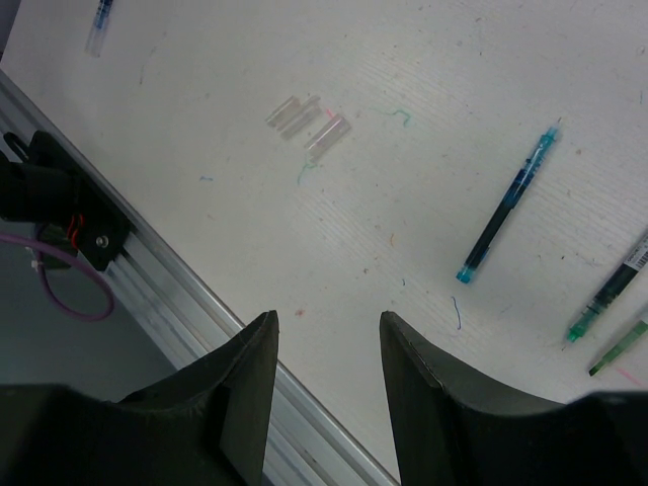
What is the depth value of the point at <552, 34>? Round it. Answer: 0.26 meters.
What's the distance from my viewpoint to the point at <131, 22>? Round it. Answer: 0.42 meters.
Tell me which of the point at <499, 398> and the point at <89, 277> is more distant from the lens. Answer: The point at <89, 277>.
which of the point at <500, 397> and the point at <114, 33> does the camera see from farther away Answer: The point at <114, 33>.
